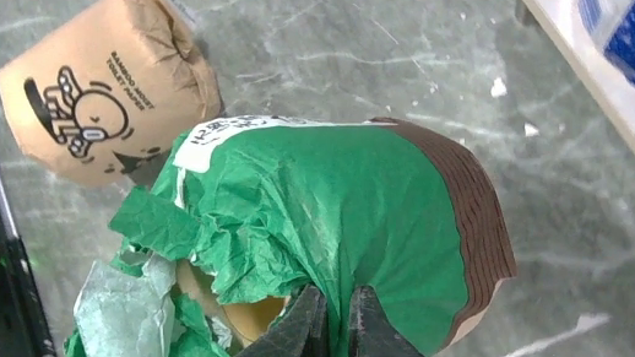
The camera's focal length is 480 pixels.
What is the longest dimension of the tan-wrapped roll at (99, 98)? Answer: 144mm
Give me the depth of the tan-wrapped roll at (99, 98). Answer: 315mm
